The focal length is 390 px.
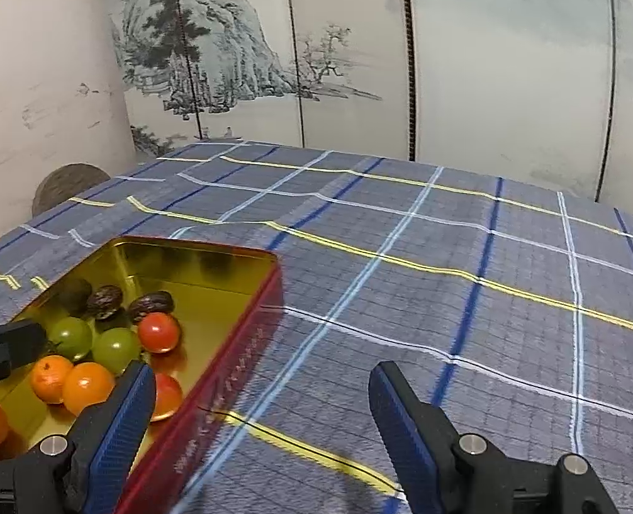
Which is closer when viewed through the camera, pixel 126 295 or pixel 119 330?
pixel 119 330

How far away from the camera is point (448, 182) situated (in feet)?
1.824

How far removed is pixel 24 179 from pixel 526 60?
1893 millimetres

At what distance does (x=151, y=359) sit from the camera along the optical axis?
10.47 inches

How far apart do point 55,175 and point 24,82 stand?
18.71 inches

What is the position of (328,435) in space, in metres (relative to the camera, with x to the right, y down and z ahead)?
(0.009, 0.105, 0.212)

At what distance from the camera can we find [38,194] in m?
1.379

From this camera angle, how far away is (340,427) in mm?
217

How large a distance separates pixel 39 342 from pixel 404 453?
5.31 inches

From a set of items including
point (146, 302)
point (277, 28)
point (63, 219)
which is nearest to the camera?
point (146, 302)

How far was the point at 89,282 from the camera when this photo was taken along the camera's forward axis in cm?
30.9

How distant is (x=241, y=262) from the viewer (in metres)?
0.315

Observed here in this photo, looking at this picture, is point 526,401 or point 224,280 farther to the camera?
point 224,280

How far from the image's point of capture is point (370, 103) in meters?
1.011

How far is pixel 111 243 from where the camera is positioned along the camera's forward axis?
0.331m

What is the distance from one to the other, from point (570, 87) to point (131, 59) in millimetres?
1734

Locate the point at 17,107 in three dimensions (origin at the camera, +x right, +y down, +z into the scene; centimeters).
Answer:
(-127.5, -67.8, 122.1)

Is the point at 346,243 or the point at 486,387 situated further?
the point at 346,243

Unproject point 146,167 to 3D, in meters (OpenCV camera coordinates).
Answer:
(-0.335, -0.182, 0.705)

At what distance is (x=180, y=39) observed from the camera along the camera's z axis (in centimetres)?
132.5

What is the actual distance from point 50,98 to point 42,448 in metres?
1.902

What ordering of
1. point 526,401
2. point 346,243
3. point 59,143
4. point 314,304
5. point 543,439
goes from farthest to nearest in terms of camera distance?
point 59,143 → point 346,243 → point 314,304 → point 526,401 → point 543,439

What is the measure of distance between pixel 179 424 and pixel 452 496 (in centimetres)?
14.7
